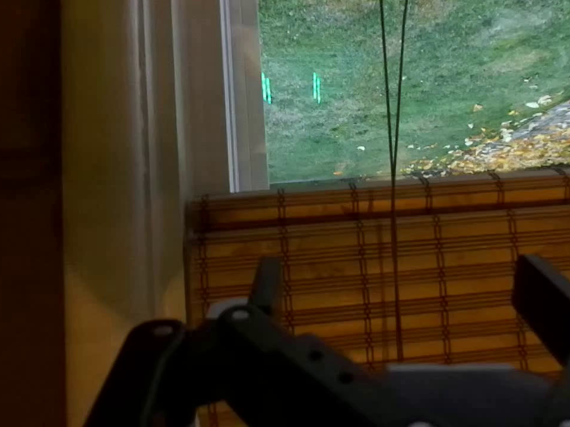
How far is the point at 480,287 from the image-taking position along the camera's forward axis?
271mm

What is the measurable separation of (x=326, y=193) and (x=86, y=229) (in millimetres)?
143

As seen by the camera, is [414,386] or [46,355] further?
[46,355]

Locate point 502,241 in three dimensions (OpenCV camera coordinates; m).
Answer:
(0.141, 0.018, 0.273)

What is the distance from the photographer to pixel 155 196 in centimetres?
26.4

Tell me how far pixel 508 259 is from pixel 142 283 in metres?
0.224

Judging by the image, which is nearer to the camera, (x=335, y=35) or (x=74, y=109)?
(x=74, y=109)

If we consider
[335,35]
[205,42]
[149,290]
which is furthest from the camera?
[335,35]

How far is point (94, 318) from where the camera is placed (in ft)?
0.796

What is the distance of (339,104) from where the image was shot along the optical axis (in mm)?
1748

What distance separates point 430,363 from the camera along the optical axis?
26.8 cm

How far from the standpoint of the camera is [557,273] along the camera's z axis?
132 mm

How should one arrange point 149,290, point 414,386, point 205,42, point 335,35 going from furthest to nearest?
point 335,35 → point 205,42 → point 149,290 → point 414,386

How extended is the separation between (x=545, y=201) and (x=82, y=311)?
29.6cm

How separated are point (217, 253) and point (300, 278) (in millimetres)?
53

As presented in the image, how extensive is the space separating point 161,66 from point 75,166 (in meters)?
0.087

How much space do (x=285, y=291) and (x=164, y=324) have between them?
6.49 inches

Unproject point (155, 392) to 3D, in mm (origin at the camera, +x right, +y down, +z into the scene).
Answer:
(-26, 36, 89)

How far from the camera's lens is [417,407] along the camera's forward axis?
0.245 feet

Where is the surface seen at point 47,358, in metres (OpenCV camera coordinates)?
(-0.137, 0.084, 0.264)

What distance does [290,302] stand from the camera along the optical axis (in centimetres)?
27.0

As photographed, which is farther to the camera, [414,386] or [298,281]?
[298,281]

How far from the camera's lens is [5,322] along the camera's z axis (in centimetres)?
26.6
